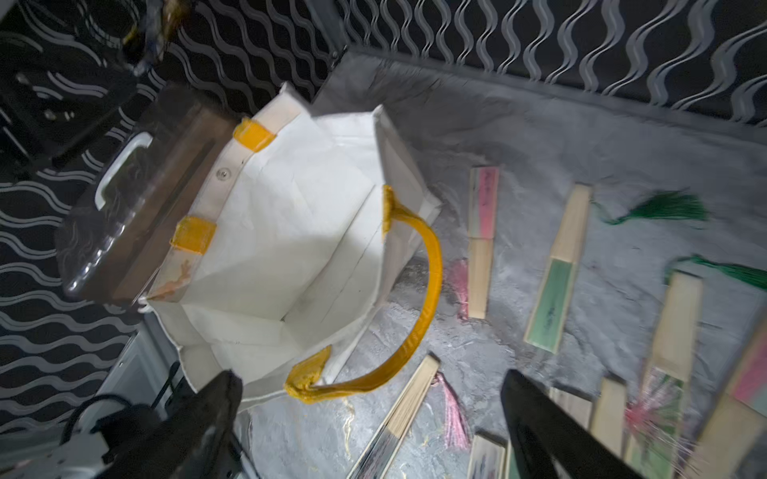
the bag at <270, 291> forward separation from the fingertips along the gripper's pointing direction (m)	0.264
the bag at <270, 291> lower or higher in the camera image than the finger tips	higher
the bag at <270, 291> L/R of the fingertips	left
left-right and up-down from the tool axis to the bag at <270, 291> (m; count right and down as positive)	-0.159, 0.163
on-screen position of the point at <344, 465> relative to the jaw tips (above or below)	below
